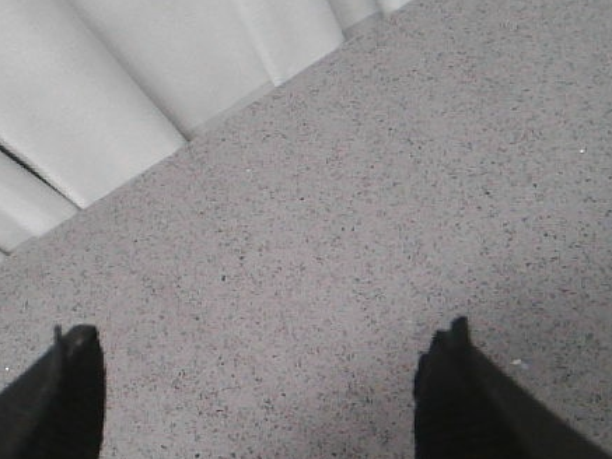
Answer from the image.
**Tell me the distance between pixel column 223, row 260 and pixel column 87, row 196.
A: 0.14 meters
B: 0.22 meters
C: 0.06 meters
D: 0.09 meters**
A

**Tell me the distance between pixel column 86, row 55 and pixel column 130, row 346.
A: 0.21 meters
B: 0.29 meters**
A

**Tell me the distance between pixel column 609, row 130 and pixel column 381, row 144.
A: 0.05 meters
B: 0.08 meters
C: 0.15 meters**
C

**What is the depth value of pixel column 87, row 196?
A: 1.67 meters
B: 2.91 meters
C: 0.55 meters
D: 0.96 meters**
C

